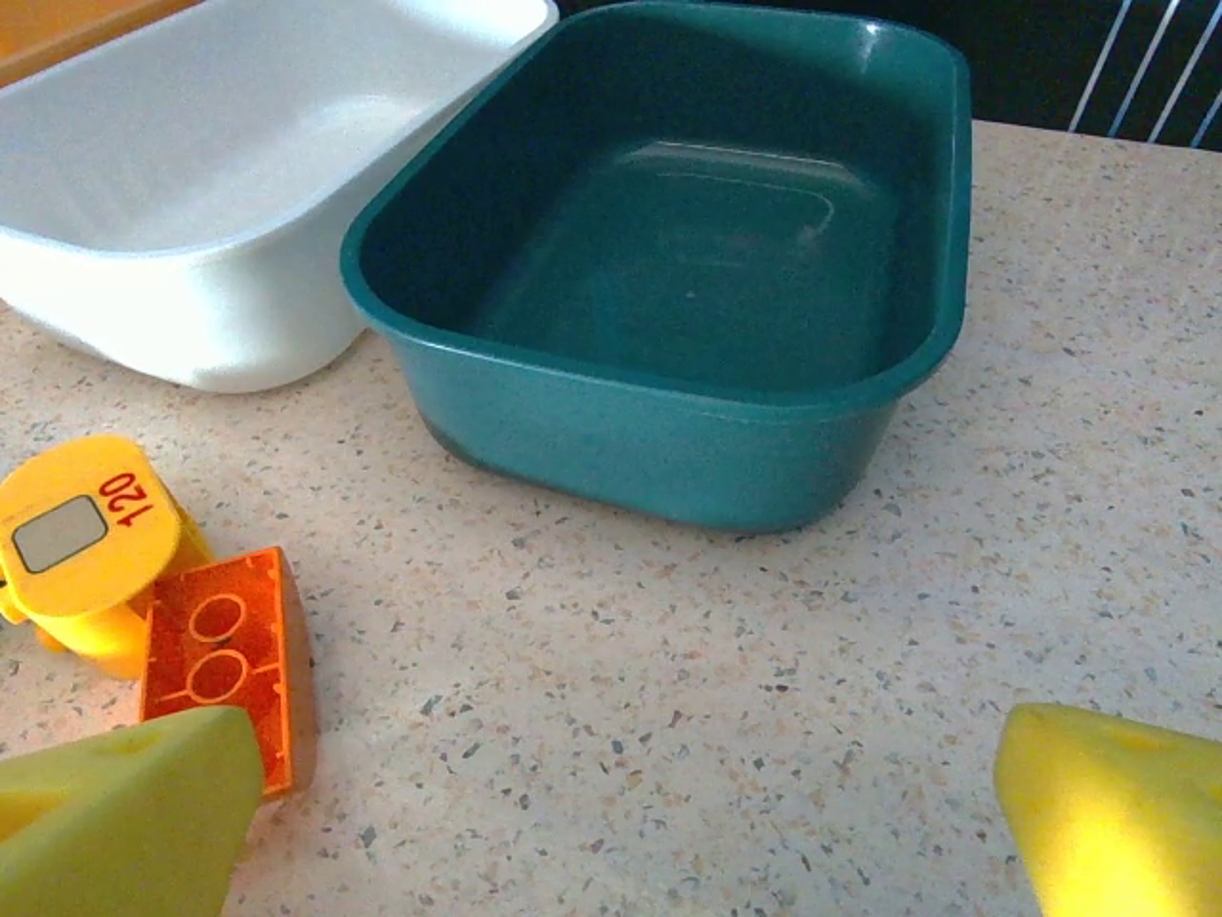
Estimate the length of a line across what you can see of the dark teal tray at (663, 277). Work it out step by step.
True span ≈ 16.1 cm
Opposite edges: (350, 232), (964, 289)
Span in the image = √((964 − 350)² + (289 − 232)²) = 617 px
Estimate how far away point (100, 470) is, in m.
0.196
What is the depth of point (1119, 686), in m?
0.184
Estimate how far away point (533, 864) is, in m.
0.161
